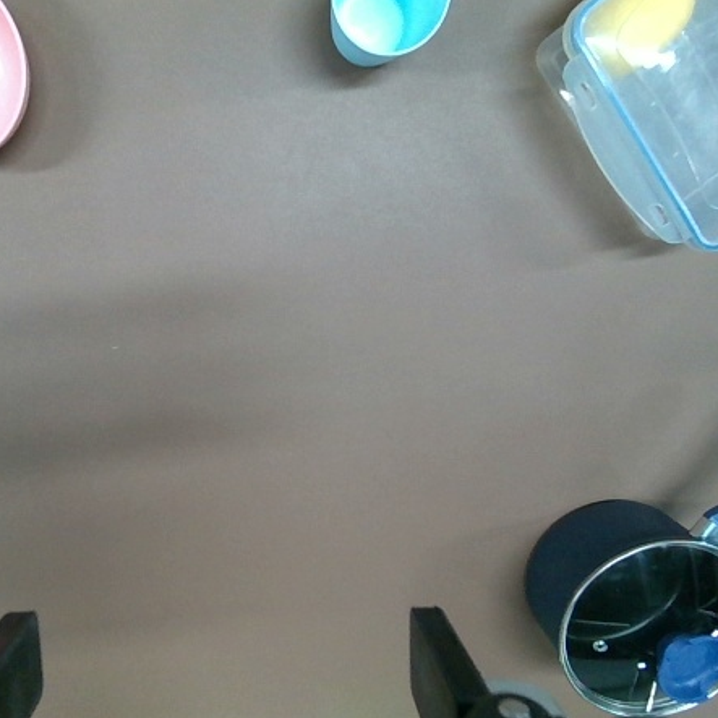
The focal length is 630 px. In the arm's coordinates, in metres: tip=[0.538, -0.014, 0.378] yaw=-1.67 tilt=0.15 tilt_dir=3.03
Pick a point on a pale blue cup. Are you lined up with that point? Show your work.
Pale blue cup: pixel (375, 29)
Spot straight below the gripper: (253, 342)
Error right in the picture ≈ 0.093 m
Error up in the picture ≈ 0.236 m
Picture right, in the arm's axes = (cos(yaw), sin(yaw)) = (cos(-1.67), sin(-1.67)) = (-0.099, -0.995)
Picture up, in the arm's axes = (-sin(yaw), cos(yaw)) = (0.995, -0.099)
Move = error right × picture right + error up × picture up = 0.093 × (-0.099, -0.995) + 0.236 × (0.995, -0.099) = (0.226, -0.116) m
Target = tip + move = (0.538, -0.014) + (0.226, -0.116) = (0.764, -0.130) m
Distance to move = √(0.226² + (-0.116)²) = 0.254 m
Lined up (within 0.02 m)? 0.254 ≥ 0.02, so no
